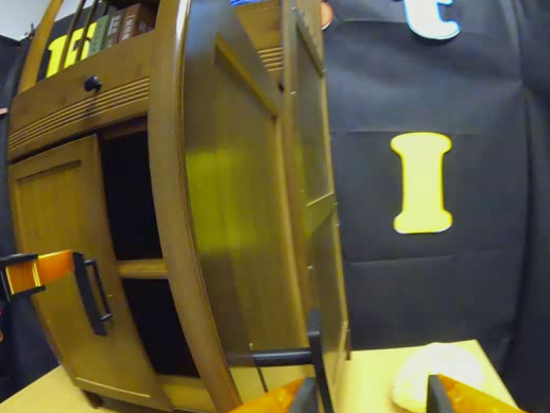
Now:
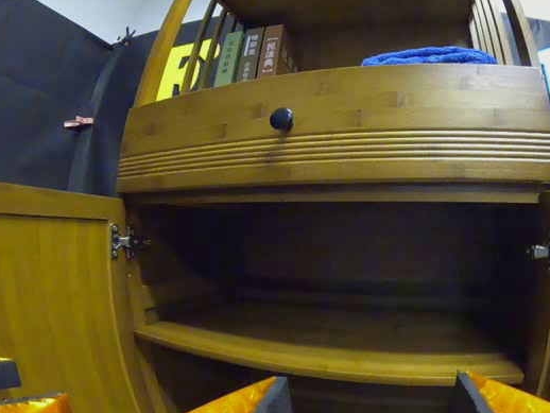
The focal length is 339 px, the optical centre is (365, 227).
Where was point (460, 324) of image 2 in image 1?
hidden
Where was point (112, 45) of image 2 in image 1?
[20, 41]
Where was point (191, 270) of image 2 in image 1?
hidden
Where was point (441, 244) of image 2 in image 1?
hidden
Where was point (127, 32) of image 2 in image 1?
[32, 26]
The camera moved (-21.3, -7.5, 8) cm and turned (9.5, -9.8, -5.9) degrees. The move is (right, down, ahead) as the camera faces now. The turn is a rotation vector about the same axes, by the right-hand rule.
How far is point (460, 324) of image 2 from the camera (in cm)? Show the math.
Match in image 1: hidden, so can't triangulate
Depth by eye ≈ 56.2 cm
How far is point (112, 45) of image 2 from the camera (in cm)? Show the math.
Match in image 1: (20, 41)
Lens distortion: too large to triangulate
Depth by eye ≈ 86.3 cm
